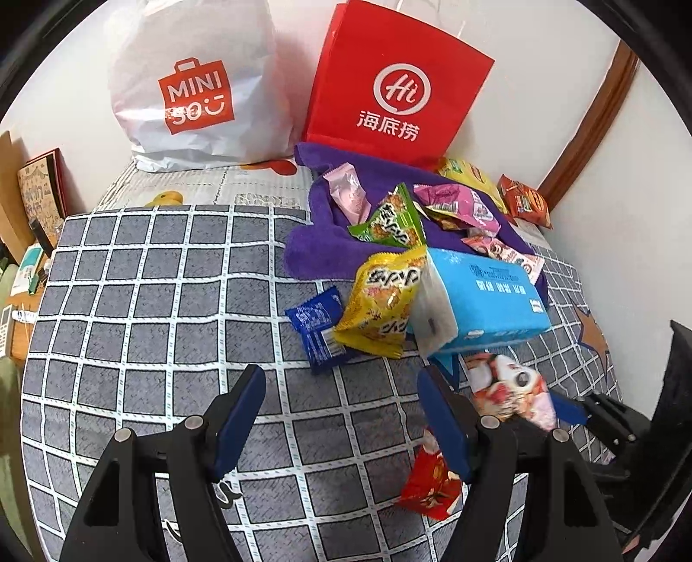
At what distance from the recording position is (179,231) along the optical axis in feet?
0.726

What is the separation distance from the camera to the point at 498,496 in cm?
4.2

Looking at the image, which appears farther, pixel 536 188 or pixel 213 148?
pixel 536 188

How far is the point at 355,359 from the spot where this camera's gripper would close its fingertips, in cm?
8.1

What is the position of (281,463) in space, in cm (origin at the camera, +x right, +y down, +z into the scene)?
(-3.9, 10.6, 14.7)

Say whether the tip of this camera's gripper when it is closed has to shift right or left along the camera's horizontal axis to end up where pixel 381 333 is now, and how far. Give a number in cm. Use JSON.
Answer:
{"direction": "right", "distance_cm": 2.9}

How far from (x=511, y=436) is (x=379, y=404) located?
0.137m

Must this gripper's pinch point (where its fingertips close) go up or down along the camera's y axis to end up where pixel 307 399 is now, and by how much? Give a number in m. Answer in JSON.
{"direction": "down", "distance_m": 0.036}

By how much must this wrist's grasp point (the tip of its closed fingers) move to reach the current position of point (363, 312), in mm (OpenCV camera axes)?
(16, -26, 55)

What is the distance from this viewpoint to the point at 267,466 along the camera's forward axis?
0.144 meters

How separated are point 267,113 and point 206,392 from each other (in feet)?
1.066

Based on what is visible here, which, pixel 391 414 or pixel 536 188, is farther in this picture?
pixel 536 188

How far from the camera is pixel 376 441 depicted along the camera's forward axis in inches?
6.85

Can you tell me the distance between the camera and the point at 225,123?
0.253m

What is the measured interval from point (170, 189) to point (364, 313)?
0.287 metres

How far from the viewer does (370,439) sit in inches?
6.84

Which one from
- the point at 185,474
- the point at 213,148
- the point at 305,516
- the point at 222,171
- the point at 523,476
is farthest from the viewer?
the point at 222,171

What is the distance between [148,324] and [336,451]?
0.570 feet

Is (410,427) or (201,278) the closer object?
(410,427)

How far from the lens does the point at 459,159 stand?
462mm

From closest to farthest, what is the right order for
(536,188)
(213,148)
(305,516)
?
1. (305,516)
2. (213,148)
3. (536,188)

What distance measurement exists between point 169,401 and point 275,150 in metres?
0.350

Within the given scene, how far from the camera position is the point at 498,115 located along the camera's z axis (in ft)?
1.337

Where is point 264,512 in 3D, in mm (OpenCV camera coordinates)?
(-49, 136, 125)

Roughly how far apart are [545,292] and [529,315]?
0.536ft

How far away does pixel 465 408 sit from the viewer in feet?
0.265

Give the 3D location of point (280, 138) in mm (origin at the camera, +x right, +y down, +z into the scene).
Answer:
(-88, -236, 327)
